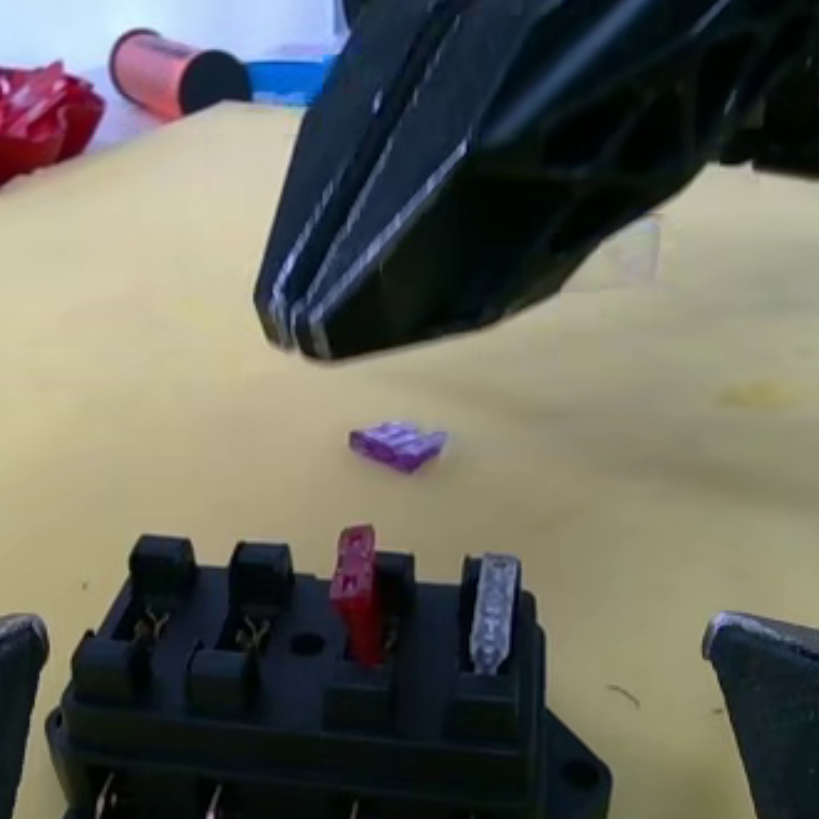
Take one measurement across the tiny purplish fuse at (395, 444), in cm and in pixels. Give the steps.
Actual size ≈ 2.1 cm
Opposite edges: (351, 432), (437, 456)
Size in pixels = √((437 − 351)² + (456 − 432)²) = 89 px
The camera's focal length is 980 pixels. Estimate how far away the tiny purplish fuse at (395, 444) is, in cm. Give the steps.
Distance from the camera = focal length × actual size ÷ size in pixels = 980 × 2.1 ÷ 89 = 23.1 cm
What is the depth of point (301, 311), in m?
0.086
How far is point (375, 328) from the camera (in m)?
0.087
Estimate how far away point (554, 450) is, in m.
0.236
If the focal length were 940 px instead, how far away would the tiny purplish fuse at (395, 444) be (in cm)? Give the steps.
Distance from the camera = focal length × actual size ÷ size in pixels = 940 × 2.1 ÷ 89 = 22.2 cm
